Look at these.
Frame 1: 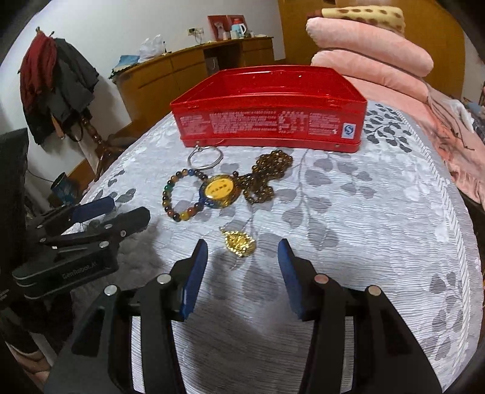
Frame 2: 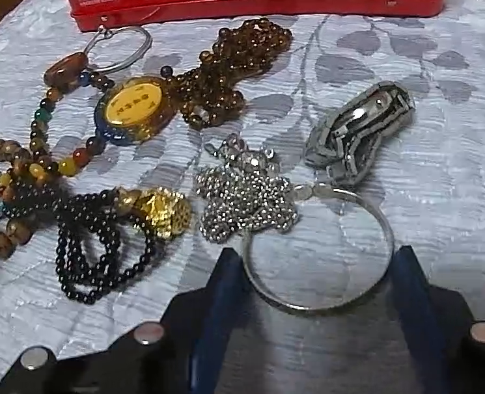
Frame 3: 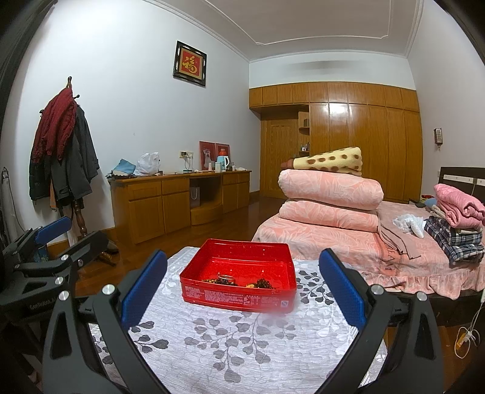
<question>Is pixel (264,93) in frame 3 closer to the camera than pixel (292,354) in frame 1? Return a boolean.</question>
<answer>False</answer>
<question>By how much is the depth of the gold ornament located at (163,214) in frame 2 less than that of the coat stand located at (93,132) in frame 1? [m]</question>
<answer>0.905 m.</answer>
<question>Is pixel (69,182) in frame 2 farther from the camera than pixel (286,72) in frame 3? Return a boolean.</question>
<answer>False</answer>
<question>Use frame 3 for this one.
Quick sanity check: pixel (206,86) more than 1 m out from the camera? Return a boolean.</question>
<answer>True</answer>
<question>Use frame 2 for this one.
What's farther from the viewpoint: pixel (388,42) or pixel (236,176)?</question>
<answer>Pixel (388,42).</answer>
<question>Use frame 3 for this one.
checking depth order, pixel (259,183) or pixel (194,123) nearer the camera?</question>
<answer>Pixel (194,123).</answer>
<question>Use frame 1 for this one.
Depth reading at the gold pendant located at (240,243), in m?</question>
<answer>0.137 m.</answer>
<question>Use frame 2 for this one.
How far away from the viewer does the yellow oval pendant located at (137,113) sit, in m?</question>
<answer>0.172 m.</answer>
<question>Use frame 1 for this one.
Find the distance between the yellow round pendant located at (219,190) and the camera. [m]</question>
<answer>0.172 m.</answer>
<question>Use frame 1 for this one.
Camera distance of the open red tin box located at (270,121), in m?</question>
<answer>0.197 m.</answer>
